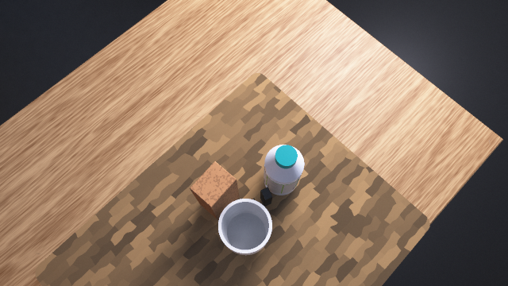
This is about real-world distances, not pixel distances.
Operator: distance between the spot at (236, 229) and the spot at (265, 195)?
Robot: 7.9 cm
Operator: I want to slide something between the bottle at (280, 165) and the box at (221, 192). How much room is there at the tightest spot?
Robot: 4.5 cm
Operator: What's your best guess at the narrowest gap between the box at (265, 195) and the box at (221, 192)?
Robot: 3.3 cm
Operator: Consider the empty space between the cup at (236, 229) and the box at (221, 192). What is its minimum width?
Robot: 0.8 cm
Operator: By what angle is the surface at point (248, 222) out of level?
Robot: 0°
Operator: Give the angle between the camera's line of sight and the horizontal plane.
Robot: 70°
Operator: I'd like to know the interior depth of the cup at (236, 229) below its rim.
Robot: 7.2 cm
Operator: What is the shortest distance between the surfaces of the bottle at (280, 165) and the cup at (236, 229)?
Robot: 3.7 cm
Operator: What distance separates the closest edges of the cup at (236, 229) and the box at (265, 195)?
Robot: 1.2 cm
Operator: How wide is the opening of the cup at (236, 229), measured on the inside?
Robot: 6.6 cm
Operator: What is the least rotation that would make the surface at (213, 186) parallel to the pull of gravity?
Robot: 90°
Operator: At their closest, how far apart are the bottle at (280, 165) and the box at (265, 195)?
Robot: 0.7 cm
